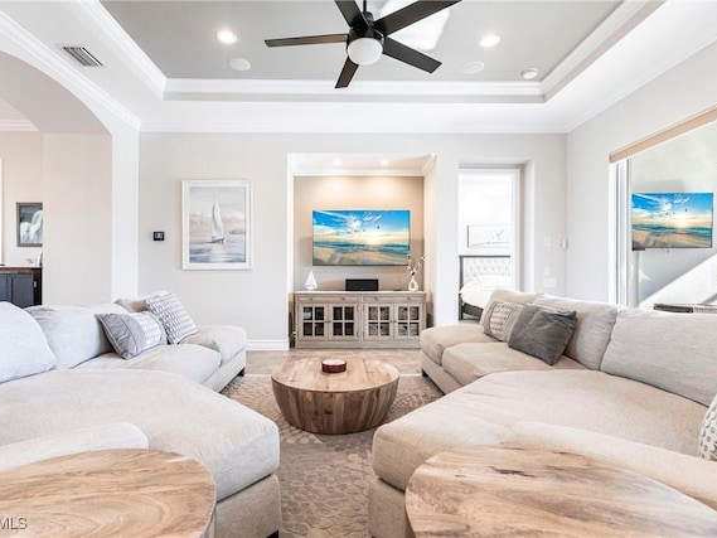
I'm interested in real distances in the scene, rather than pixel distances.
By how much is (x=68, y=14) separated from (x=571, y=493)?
3.63 meters

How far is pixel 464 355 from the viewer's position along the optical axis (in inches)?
97.6

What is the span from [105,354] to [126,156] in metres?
2.60

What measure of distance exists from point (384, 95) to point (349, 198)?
180 centimetres

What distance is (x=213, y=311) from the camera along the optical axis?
4.32m

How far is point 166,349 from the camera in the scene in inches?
96.9

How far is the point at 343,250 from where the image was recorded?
16.9 ft

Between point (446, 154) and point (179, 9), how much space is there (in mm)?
3079

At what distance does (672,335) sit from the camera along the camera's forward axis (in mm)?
1779

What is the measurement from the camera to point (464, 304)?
6.61 metres

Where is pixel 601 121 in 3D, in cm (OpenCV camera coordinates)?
(253, -154, 391)

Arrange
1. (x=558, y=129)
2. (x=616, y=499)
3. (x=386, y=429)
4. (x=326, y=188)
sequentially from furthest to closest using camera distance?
1. (x=326, y=188)
2. (x=558, y=129)
3. (x=386, y=429)
4. (x=616, y=499)

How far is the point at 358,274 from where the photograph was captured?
5.29m

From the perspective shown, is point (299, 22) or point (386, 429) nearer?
point (386, 429)

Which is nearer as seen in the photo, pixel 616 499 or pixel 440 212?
pixel 616 499

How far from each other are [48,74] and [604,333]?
4.46 metres

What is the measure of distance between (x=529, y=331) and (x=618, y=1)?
2387 millimetres

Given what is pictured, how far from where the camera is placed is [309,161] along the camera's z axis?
15.9 ft

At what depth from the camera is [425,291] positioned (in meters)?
4.94

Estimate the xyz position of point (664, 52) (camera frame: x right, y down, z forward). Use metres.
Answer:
(2.41, -1.71, 2.97)

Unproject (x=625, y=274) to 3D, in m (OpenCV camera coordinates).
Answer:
(2.72, 0.05, 3.83)

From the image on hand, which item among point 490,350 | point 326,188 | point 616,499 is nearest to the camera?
point 616,499
